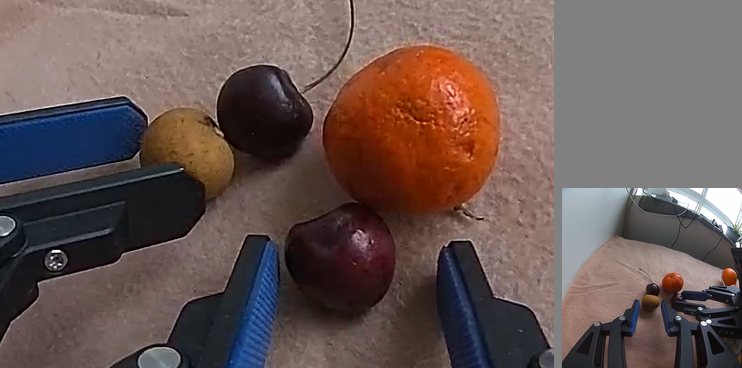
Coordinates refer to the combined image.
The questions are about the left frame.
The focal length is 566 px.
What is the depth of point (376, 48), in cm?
16.7
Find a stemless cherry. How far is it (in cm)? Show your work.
Position in the image: (341, 258)
Opposite edges: (295, 283), (394, 241)
Apparent size = √((394 - 295)² + (283 - 241)²) = 108 px
Physical size ≈ 2.3 cm
Distance from the camera = focal length × physical size / apparent size = 566 × 2.3 / 108 = 12.1 cm
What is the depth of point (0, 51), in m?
0.203
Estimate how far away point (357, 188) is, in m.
0.121
